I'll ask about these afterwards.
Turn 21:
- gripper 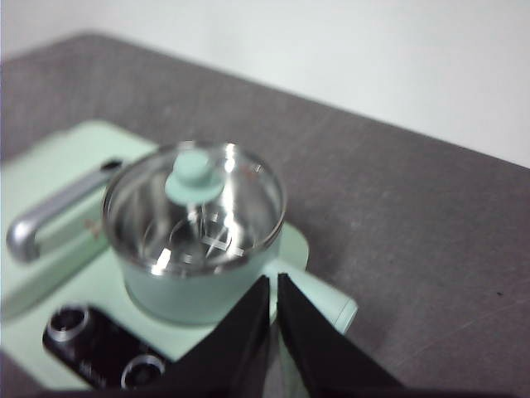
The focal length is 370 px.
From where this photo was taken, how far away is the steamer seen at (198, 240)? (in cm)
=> Looks like 35.3 cm.
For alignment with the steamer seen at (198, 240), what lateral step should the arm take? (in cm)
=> Maybe 7.0 cm to the left.
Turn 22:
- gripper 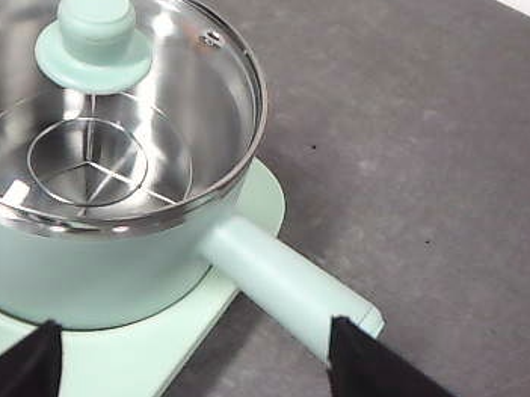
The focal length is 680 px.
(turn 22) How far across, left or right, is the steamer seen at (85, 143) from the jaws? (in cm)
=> Looks like 5.4 cm to the left.
